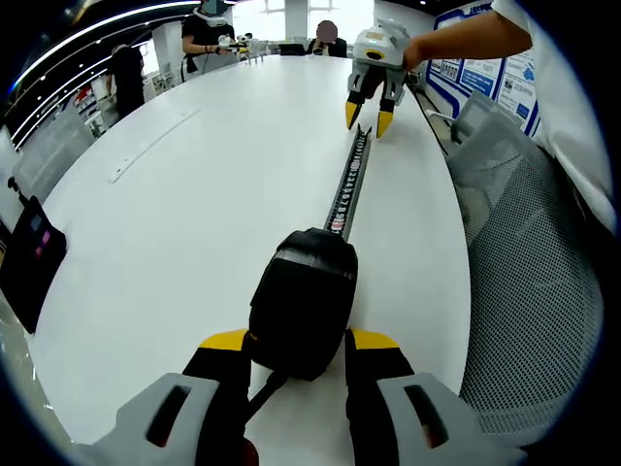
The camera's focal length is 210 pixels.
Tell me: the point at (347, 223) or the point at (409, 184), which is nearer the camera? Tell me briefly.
The point at (347, 223) is nearer the lens.
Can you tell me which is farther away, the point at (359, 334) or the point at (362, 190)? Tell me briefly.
The point at (362, 190) sits farther back.
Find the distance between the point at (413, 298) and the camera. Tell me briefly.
It's about 16.2 cm away.
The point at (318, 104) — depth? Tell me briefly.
The depth is 40.6 cm.
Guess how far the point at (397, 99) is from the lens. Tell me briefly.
25.8 cm, roughly.
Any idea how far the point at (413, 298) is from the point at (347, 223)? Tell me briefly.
Straight line: 9.7 cm.
